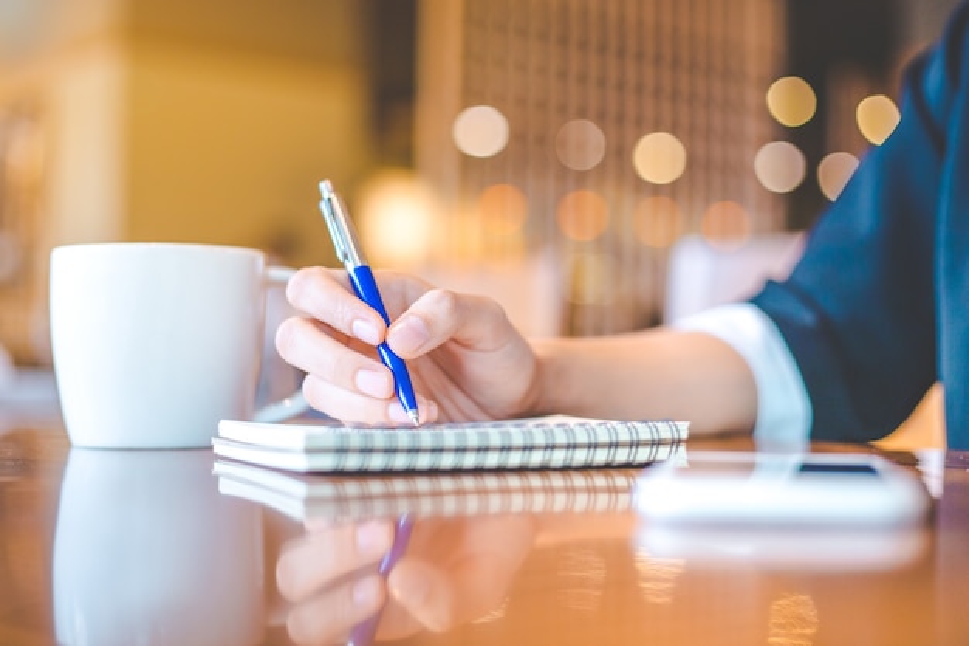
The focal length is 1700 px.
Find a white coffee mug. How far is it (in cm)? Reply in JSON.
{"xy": [158, 341], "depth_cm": 78.7}
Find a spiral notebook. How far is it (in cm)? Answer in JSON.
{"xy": [449, 443], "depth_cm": 65.9}
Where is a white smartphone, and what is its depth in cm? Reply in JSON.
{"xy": [782, 491], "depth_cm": 53.9}
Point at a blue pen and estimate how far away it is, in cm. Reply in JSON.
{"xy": [366, 288], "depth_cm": 78.6}
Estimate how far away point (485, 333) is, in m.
0.808
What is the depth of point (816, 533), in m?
0.533
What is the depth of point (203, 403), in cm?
79.7
